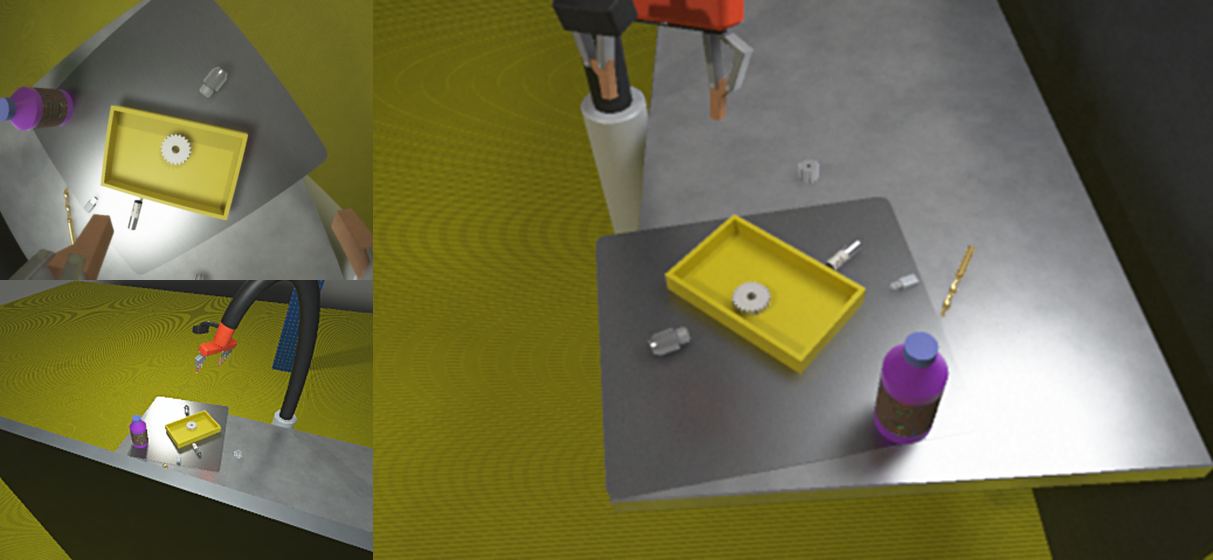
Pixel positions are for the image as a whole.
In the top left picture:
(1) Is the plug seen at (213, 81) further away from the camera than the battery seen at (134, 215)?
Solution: no
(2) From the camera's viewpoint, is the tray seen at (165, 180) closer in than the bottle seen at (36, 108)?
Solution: no
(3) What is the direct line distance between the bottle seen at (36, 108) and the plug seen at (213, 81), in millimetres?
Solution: 241
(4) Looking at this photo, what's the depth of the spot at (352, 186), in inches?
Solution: 38.3
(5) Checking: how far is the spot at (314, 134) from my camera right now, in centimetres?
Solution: 33.0
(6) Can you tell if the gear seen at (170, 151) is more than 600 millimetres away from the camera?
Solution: no
